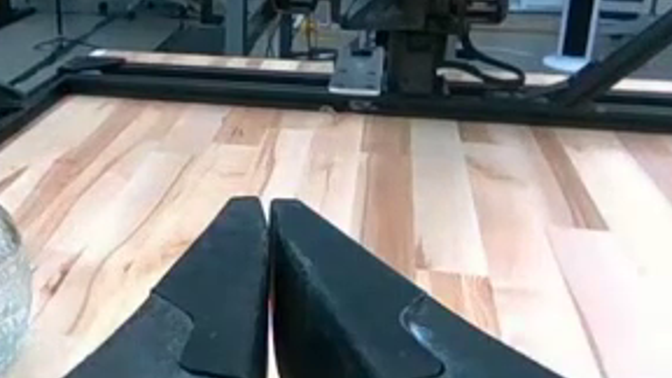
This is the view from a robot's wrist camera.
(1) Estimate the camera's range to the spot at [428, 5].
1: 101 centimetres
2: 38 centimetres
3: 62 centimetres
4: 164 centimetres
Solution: 3
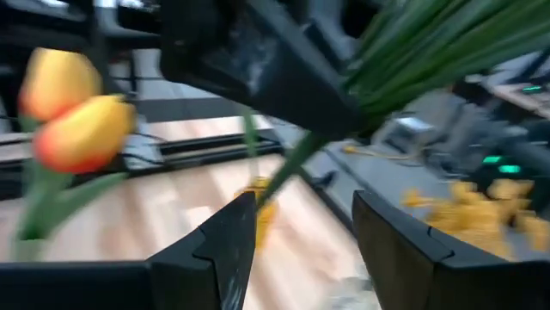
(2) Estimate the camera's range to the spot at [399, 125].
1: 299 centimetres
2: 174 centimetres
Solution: 1
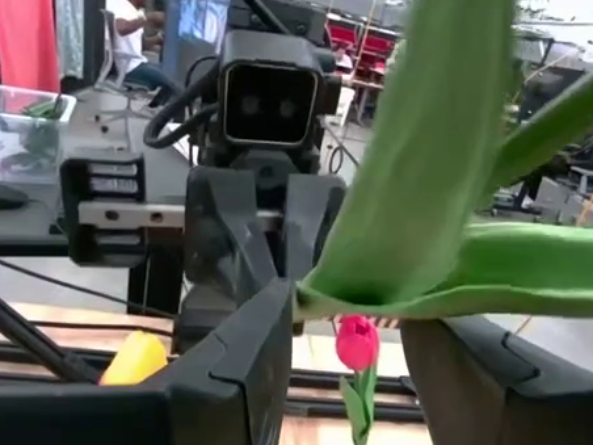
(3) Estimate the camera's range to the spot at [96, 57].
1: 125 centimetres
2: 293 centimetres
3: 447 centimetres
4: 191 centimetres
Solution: 3
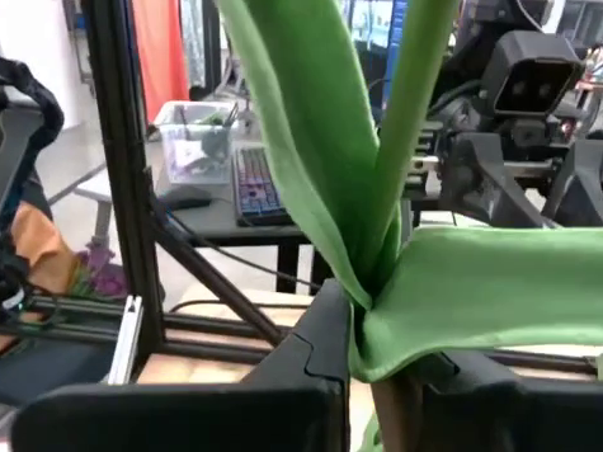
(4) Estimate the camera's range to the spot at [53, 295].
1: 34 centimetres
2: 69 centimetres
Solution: 2
